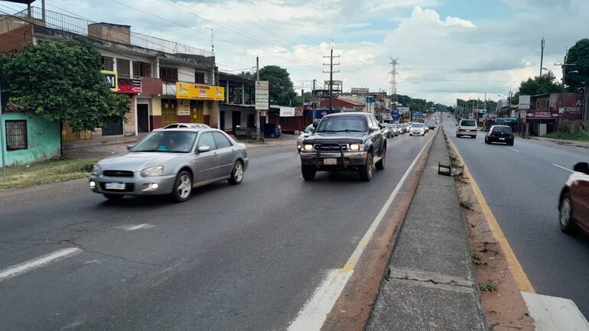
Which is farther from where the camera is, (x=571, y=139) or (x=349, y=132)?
(x=571, y=139)

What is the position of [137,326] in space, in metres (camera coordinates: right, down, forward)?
(-1.30, 1.33, 3.82)

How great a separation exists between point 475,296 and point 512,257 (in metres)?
1.98

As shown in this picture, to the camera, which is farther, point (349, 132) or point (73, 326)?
point (349, 132)

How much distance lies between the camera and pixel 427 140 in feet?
129

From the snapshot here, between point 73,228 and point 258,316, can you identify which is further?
point 73,228

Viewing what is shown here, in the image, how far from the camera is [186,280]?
4.90 meters

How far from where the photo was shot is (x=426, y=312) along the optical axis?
396cm

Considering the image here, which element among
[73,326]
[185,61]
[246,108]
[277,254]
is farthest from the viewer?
[246,108]

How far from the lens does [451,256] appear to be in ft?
17.9

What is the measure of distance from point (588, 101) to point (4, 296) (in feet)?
230

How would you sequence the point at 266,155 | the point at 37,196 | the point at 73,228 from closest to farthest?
1. the point at 73,228
2. the point at 37,196
3. the point at 266,155

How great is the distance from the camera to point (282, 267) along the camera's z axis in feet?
17.5

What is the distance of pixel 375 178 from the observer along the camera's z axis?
13211 mm

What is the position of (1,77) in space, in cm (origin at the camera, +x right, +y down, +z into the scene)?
(-769, -231, 1212)

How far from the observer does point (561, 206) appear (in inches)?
289

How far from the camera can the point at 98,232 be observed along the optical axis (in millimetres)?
6875

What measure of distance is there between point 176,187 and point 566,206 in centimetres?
679

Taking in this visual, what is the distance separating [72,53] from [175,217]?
14.4 metres

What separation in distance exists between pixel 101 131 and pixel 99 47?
5.33 m

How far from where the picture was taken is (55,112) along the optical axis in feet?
62.1

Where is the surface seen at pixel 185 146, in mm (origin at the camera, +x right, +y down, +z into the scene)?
(-2353, -413, 9961)

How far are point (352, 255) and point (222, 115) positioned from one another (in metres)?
40.9
